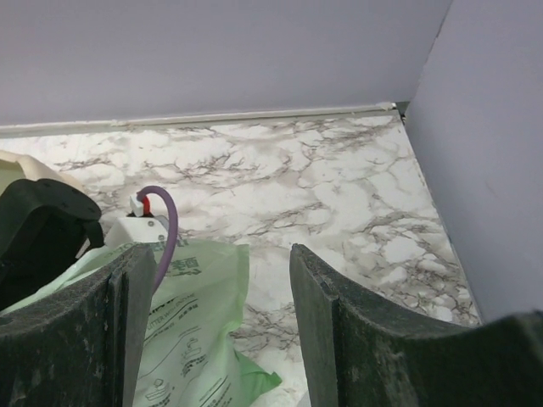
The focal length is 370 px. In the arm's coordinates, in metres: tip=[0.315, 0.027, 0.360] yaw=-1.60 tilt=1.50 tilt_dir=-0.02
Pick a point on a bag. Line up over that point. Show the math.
Bag: pixel (195, 373)
Spot straight below the gripper: (246, 388)
Error right in the picture ≈ -0.046 m
Error up in the picture ≈ 0.003 m
Picture right, in the arm's axes = (cos(yaw), sin(yaw)) = (cos(-1.60), sin(-1.60)) = (-0.029, -1.000)
Picture up, in the arm's axes = (-sin(yaw), cos(yaw)) = (1.000, -0.029)
Move = error right × picture right + error up × picture up = -0.046 × (-0.029, -1.000) + 0.003 × (1.000, -0.029) = (0.004, 0.046) m
New position = tip + move = (0.315, 0.027) + (0.004, 0.046) = (0.319, 0.073) m
Distance to move = √(0.004² + 0.046²) = 0.046 m
Already lined up (within 0.02 m)? 0.046 ≥ 0.02, so no
